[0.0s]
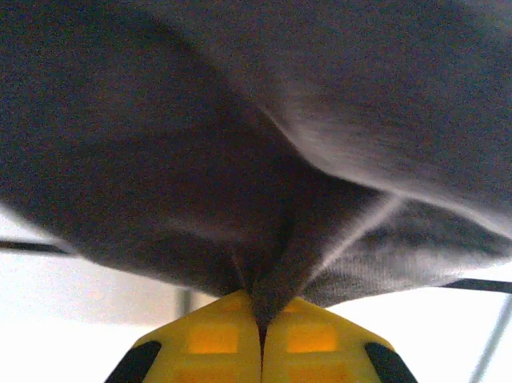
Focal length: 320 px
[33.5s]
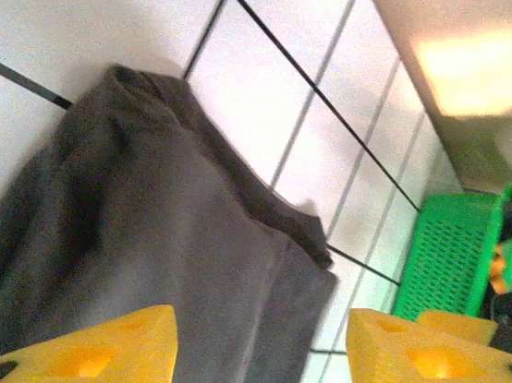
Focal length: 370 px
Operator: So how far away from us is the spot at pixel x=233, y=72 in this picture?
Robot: approximately 21.4 centimetres
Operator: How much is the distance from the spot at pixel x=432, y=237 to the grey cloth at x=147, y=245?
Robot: approximately 40.3 centimetres
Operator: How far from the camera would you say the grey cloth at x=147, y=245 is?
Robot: approximately 17.3 centimetres
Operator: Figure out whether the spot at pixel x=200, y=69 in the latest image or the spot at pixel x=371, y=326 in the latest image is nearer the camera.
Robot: the spot at pixel x=371, y=326 in the latest image
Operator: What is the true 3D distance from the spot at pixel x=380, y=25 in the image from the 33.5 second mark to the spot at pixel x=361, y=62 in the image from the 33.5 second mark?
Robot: approximately 4.1 centimetres
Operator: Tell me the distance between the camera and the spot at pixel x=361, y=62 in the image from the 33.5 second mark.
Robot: approximately 30.9 centimetres
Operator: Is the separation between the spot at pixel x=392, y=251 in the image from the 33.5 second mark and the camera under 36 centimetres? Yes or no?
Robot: no
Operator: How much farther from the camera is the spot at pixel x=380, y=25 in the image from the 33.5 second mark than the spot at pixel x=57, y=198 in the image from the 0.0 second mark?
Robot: 23.6 centimetres
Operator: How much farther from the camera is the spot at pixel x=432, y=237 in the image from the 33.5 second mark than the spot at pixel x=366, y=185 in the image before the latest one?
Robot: 38.4 centimetres
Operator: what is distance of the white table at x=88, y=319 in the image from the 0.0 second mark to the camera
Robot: approximately 9.8 centimetres
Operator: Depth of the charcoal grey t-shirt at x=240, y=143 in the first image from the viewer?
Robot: approximately 7.9 centimetres
